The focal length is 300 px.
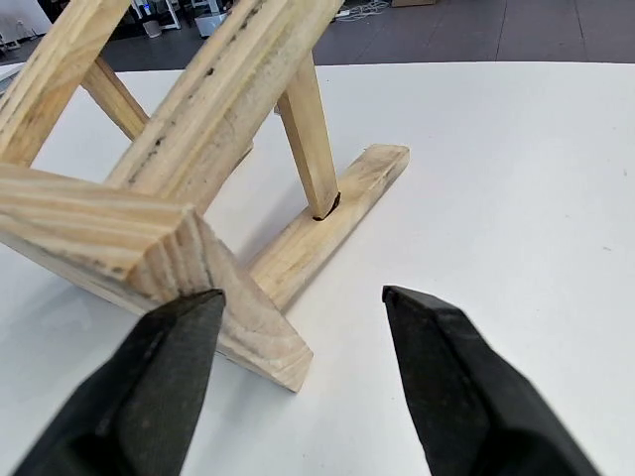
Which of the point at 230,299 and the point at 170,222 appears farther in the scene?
the point at 230,299

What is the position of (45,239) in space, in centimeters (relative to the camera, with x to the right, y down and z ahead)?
(-7.4, -0.6, 8.2)

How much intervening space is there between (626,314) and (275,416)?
0.205m

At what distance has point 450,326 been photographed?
68mm

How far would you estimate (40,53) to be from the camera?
21.0 cm

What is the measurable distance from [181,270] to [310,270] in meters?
0.131

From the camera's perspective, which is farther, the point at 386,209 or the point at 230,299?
the point at 386,209

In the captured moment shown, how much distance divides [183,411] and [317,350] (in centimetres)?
11.9

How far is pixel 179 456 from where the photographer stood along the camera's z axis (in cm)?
6.9

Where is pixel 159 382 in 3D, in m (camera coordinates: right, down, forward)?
(-0.032, 0.025, 0.062)

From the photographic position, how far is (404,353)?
8.8cm

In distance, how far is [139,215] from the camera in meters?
0.080

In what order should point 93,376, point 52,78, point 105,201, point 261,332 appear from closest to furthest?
point 93,376 < point 105,201 < point 261,332 < point 52,78

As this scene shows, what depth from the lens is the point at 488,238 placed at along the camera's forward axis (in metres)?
0.215

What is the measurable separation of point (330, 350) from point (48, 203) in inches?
5.81

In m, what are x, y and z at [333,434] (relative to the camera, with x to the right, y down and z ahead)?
(0.010, 0.090, 0.155)

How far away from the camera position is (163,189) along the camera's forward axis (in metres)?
0.118

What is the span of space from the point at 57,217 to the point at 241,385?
133 millimetres

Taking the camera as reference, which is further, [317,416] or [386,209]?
[386,209]

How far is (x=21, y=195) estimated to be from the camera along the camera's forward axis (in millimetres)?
97

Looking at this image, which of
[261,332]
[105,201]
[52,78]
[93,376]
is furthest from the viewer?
[52,78]

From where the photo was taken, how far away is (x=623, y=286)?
177mm

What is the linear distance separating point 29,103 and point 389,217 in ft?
0.868
